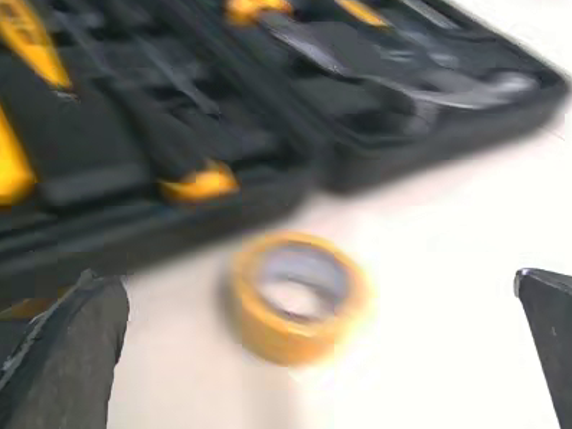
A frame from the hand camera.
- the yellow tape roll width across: 4.6 cm
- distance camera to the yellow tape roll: 20.5 cm
